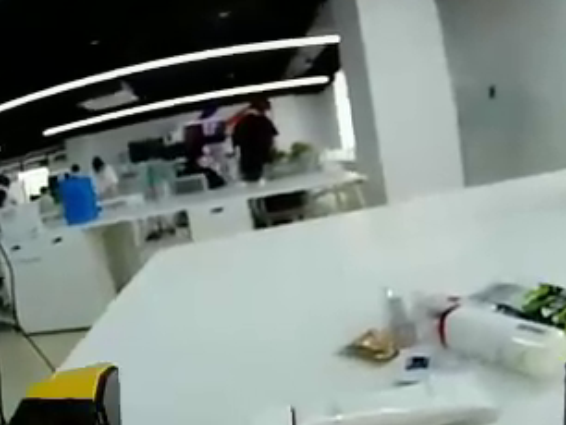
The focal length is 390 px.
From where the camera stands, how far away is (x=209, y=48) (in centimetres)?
451.9

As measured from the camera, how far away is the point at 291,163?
402.6 cm

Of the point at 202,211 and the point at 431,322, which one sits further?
the point at 202,211

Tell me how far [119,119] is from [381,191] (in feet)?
12.570

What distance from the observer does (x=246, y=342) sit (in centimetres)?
47.4

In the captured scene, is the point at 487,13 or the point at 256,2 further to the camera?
the point at 256,2

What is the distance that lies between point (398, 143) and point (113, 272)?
237.7 cm

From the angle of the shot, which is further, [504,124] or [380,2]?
[504,124]

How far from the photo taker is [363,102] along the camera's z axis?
293.2 centimetres

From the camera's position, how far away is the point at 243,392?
14.17 inches

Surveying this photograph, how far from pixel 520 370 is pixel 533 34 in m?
3.060

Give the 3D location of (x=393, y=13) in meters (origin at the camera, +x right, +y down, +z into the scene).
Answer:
(0.812, -1.533, 2.653)

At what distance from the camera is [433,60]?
2.741 m

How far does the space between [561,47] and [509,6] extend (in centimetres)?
65.1

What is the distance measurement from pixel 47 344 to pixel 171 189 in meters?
2.153

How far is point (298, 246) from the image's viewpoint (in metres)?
0.913

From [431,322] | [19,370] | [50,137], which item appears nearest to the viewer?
[431,322]

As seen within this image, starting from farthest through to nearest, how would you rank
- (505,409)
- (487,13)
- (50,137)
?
(50,137) → (487,13) → (505,409)

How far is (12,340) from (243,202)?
2.086 m

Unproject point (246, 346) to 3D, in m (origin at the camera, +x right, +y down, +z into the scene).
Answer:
(-0.047, 0.164, 0.462)

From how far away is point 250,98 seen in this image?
5.117m

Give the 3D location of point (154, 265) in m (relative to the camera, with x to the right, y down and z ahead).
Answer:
(-0.335, 0.136, 0.975)

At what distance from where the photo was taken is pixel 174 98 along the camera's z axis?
16.372 feet
